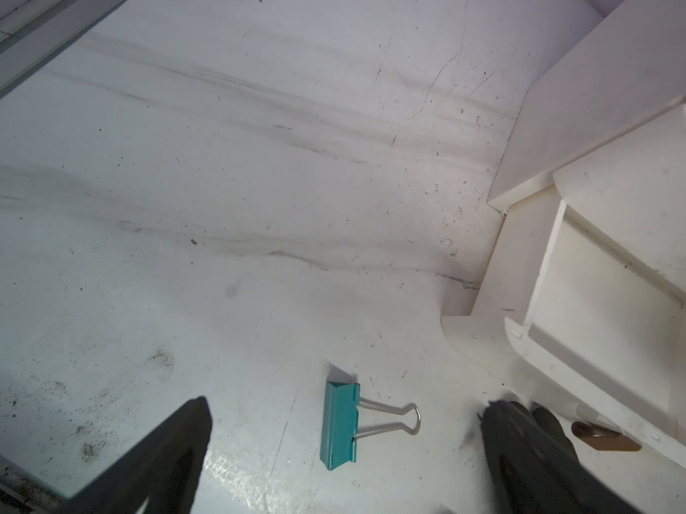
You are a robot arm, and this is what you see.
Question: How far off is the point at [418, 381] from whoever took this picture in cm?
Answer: 24.3 cm

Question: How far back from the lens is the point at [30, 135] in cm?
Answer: 21.7 cm

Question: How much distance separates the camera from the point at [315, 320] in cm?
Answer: 23.4 cm

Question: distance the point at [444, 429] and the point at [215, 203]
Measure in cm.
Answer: 25.7 cm

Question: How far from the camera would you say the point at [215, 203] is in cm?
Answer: 23.5 cm

